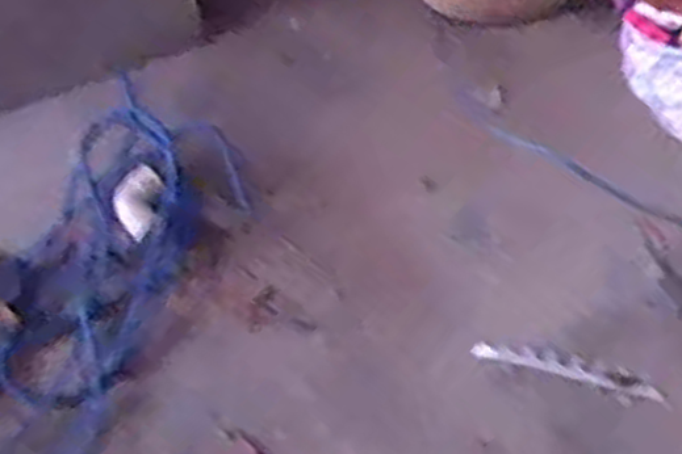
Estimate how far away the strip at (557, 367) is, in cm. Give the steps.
Endpoints: (473, 346), (664, 394)
Physical span: about 10.3 cm
Apparent span = sqrt((664 - 473)^2 + (394 - 346)^2) = 197 px
Focal length: about 1010 px
Distance = focal length * physical span / apparent span = 1010 * 10.3 / 197 = 52.8 cm
